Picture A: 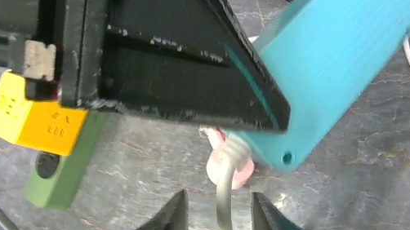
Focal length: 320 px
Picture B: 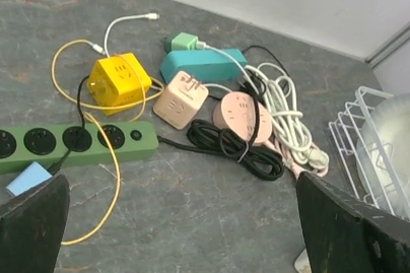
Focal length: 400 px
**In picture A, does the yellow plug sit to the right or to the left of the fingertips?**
Left.

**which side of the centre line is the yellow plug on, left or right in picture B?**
Left.

